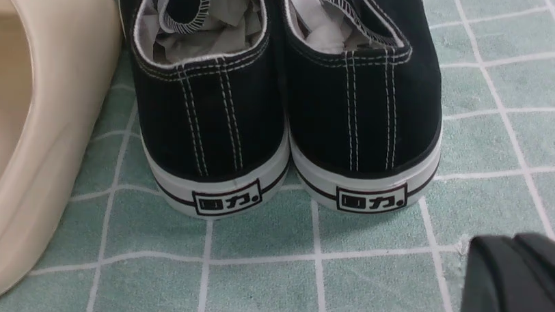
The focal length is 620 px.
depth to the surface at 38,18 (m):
0.302
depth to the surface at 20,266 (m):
0.263
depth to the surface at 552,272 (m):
0.096
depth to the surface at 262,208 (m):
0.282
